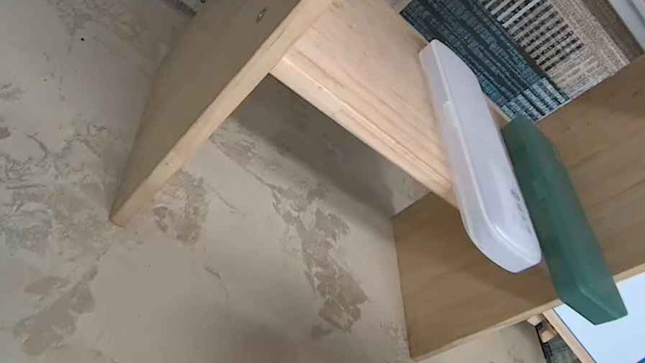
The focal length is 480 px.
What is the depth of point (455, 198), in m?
0.363
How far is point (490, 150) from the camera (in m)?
0.391
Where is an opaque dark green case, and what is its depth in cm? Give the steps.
Pixel: (573, 254)
Edge pixels: (515, 118), (601, 323)
Apparent size = sqrt((601 - 515)^2 + (323 - 118)^2) = 222 px
Real size ≈ 19.8 cm
Depth = focal length * real size / apparent size = 480 * 19.8 / 222 = 42.8 cm
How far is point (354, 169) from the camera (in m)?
0.698
